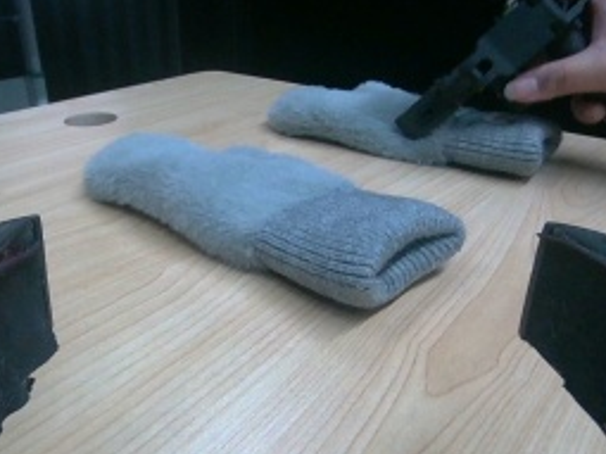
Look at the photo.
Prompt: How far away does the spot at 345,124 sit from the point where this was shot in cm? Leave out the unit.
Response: 41.0

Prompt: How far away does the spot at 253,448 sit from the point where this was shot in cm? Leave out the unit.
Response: 15.8

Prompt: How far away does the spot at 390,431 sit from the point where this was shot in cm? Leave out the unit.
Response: 16.9

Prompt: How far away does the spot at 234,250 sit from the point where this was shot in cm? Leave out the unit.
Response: 24.4

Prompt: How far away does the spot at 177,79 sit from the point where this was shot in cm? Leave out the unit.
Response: 64.0

